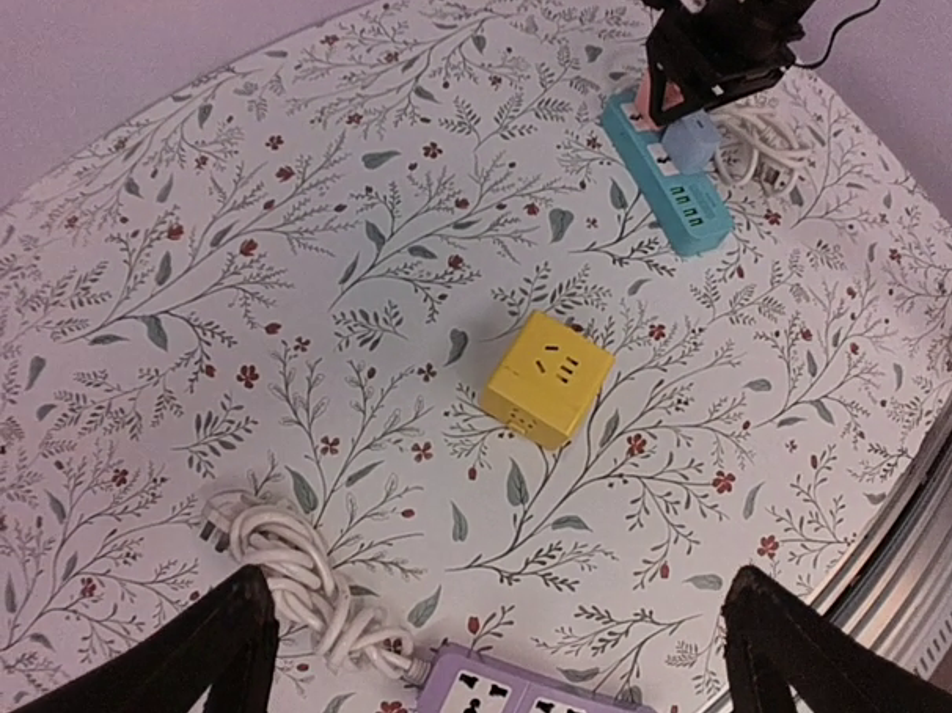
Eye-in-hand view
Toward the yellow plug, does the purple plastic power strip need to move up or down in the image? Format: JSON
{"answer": "up"}
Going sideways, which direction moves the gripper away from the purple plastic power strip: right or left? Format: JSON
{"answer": "right"}
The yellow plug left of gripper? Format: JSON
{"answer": false}
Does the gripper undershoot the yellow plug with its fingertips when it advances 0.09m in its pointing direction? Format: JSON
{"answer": true}
